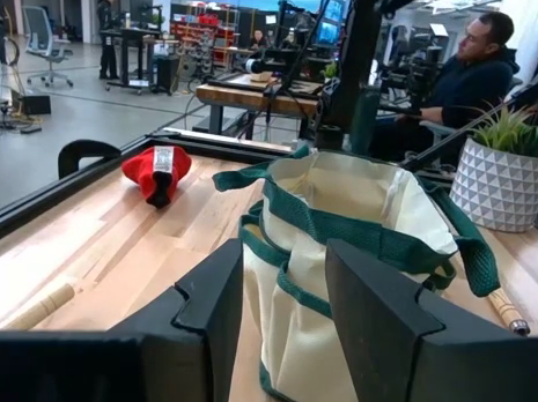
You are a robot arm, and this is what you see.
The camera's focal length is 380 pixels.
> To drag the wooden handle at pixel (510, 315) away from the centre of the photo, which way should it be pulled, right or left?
right
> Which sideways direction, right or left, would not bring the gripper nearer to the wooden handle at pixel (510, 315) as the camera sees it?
left
